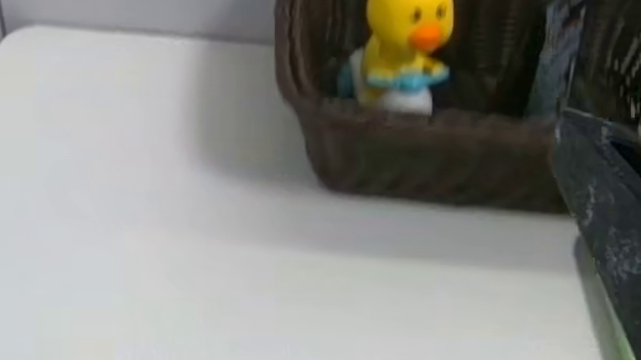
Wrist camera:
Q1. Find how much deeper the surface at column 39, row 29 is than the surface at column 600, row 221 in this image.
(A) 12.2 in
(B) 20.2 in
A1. (B) 20.2 in

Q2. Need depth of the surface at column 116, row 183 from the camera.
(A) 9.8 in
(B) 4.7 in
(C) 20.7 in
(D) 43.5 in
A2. (C) 20.7 in

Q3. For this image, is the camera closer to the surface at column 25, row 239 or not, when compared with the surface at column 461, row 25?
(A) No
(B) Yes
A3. (B) Yes

